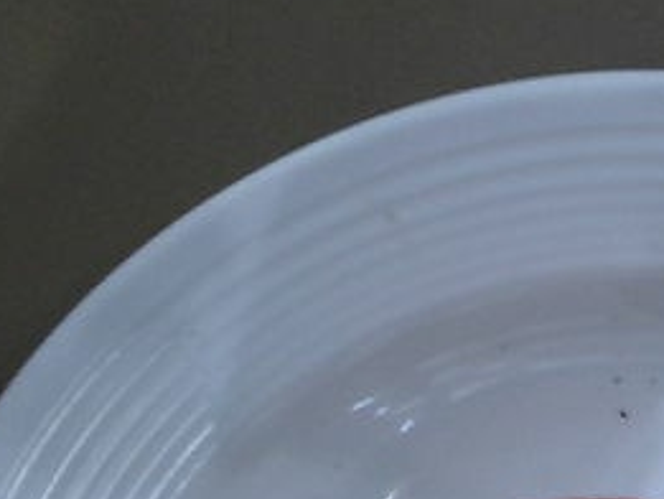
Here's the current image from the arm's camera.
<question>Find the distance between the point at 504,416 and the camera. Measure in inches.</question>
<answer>Approx. 7.4 in.</answer>
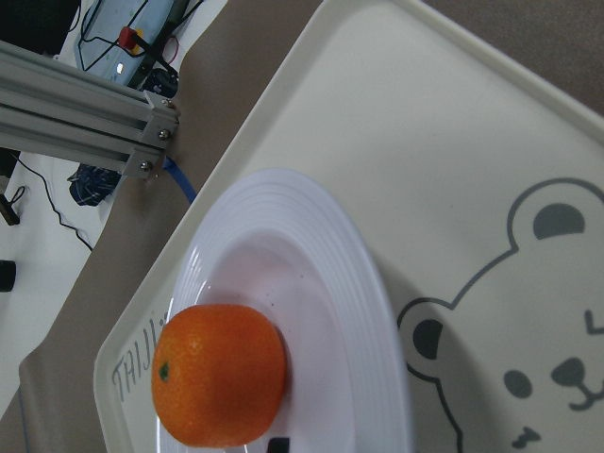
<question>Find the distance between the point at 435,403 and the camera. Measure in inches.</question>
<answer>Approx. 7.3 in.</answer>
